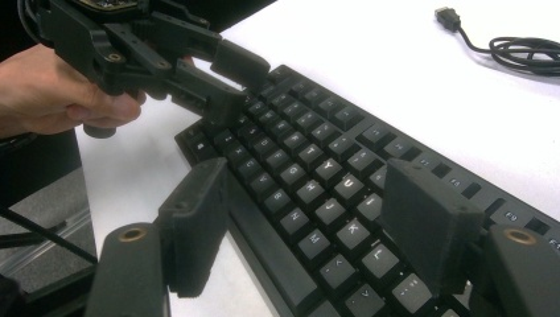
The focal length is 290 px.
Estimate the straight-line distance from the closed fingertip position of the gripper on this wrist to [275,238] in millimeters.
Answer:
67

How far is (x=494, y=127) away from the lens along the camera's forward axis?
7.71 inches

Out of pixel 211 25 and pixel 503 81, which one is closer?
pixel 503 81

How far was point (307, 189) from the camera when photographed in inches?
7.02

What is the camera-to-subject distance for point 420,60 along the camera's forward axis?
10.35 inches

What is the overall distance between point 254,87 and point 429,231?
17.5 centimetres

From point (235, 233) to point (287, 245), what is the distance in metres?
0.04

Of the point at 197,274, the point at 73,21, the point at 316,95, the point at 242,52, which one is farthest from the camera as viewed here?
the point at 316,95

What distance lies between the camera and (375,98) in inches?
9.69

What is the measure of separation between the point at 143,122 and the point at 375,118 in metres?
0.25

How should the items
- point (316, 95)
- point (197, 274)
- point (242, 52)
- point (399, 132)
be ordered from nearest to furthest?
point (197, 274)
point (399, 132)
point (242, 52)
point (316, 95)

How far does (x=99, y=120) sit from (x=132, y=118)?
1.03 inches

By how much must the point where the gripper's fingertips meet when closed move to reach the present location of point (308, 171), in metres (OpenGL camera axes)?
(0.010, -0.002, -0.079)

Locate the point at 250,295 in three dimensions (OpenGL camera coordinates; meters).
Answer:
(-0.017, -0.080, -0.167)

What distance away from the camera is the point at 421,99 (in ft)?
0.76

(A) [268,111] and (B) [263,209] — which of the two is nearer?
(B) [263,209]

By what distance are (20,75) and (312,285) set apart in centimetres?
23.4

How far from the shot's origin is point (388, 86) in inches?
9.88

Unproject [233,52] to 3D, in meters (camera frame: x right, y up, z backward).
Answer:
(-0.034, 0.077, -0.208)

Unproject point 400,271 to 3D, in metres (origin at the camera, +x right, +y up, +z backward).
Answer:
(0.057, -0.053, -0.135)

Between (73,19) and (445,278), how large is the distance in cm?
19.7

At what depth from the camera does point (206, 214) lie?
0.08 meters

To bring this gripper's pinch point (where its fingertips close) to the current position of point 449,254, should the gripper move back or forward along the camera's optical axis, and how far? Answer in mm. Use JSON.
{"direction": "back", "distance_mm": 41}

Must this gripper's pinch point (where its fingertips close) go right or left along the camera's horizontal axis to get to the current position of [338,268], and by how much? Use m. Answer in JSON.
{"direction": "right", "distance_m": 0.021}

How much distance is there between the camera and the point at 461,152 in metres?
0.19

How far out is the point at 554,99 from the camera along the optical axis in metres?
0.20

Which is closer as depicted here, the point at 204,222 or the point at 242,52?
the point at 204,222
